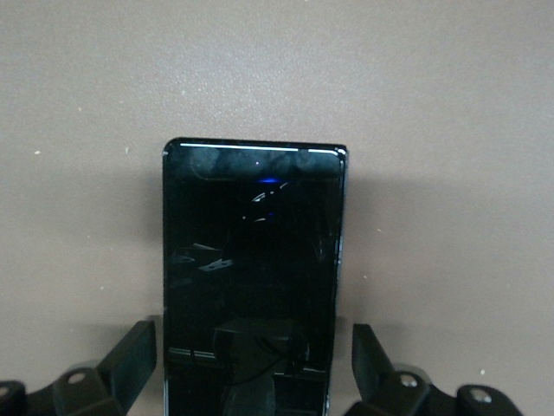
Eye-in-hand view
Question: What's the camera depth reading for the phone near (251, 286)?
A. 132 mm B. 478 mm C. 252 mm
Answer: A

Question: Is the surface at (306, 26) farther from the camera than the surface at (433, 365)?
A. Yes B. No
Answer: B

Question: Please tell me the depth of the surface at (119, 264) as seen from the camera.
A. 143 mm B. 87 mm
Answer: A

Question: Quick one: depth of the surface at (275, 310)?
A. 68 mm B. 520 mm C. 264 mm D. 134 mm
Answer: D

